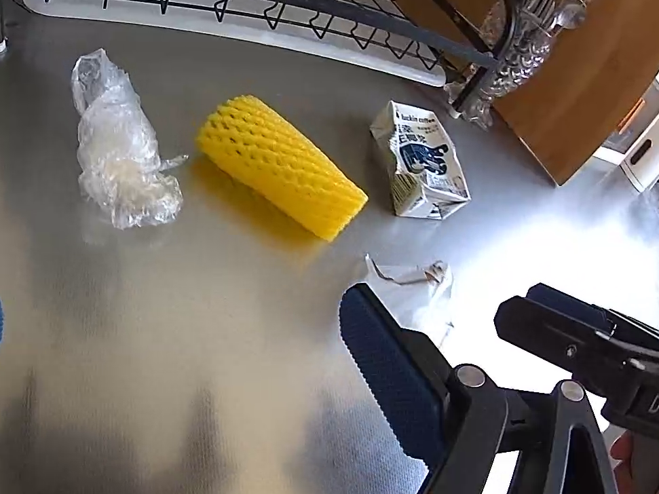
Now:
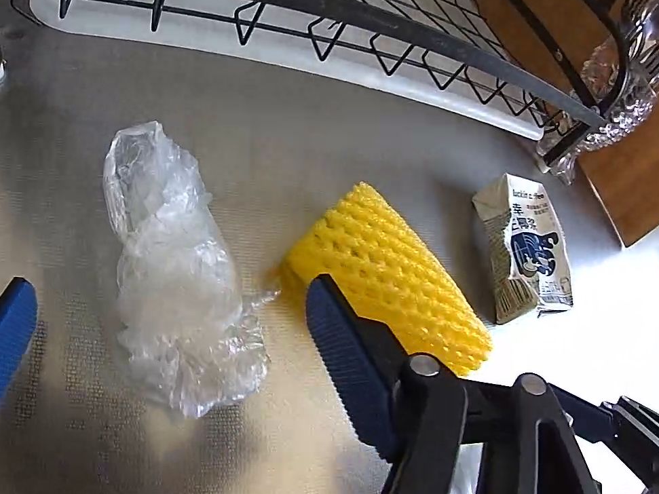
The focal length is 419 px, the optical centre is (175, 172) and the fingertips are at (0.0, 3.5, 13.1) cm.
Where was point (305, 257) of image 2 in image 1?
[205, 136]
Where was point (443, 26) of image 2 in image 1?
[338, 0]
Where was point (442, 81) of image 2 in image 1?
[325, 35]
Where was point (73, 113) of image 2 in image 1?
[53, 73]
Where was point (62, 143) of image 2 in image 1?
[45, 96]
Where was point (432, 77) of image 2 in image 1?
[315, 33]
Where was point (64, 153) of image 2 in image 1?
[46, 102]
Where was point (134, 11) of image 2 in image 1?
[95, 0]
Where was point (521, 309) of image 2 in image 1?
[410, 195]
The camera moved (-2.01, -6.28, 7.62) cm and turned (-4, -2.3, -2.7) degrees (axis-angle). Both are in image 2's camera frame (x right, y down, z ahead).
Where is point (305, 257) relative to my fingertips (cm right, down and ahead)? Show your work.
In image 1: (205, 136)
Lens distortion: small
With the camera's turn undone = (205, 136) rotated by (4, 2.3, 2.7) degrees = (225, 108)
Parallax in y = 108 - 257 = -149 px
Pixels from centre = 108 - 172 = -64 px
Depth = (focal length * move down - pixels from centre * move ahead) / parallax = (419 * (-6.28) - (-64) * 7.62) / (-149) = (-2631.32 - (-487.68)) / (-149) = -2143.64 / (-149) = 14.4 cm
Right of the camera ≈ 4.7 cm
Down from the camera ≈ 3.1 cm
Offset = (right, down, depth) - fingertips = (4.7, 3.1, 14.4) - (0.0, 3.5, 13.1) = (4.7, -0.4, 1.3) cm
Between the fingers? maybe
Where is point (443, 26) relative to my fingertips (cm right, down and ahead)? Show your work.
In image 1: (338, 0)
Lens distortion: too large to triangulate
Depth by eye ≈ 24.1 cm
Right of the camera ≈ 19.1 cm
Down from the camera ≈ -10.4 cm
Offset = (right, down, depth) - fingertips = (19.1, -10.4, 24.1) - (0.0, 3.5, 13.1) = (19.1, -13.9, 11.0) cm
Between the fingers? no
